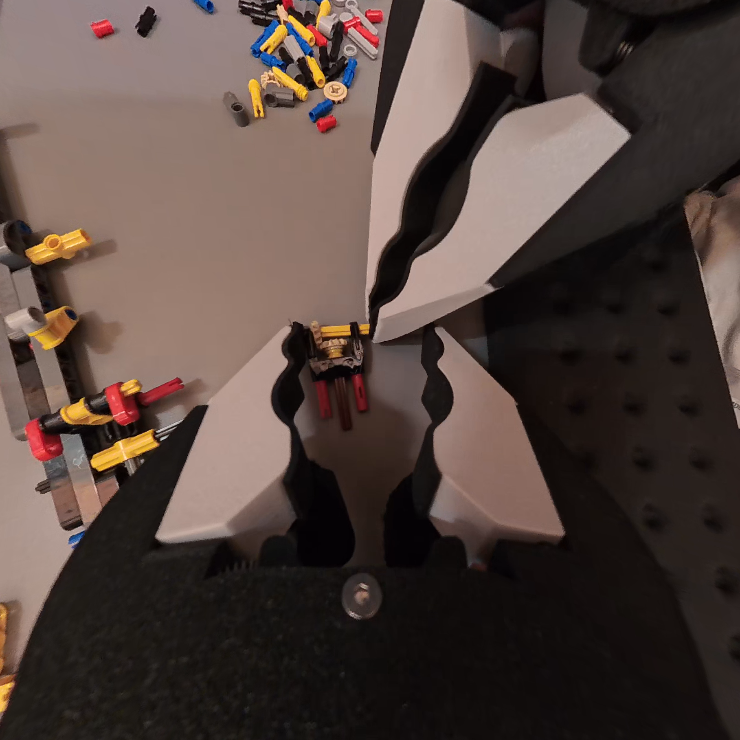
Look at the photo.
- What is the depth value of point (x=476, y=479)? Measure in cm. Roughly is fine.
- 7 cm
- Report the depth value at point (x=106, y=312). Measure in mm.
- 147 mm
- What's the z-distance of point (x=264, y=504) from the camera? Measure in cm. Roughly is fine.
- 7 cm
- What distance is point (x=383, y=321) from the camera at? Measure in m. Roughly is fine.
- 0.13 m
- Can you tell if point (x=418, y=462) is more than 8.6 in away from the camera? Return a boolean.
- False
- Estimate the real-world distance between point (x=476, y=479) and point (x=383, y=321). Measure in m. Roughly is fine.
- 0.07 m
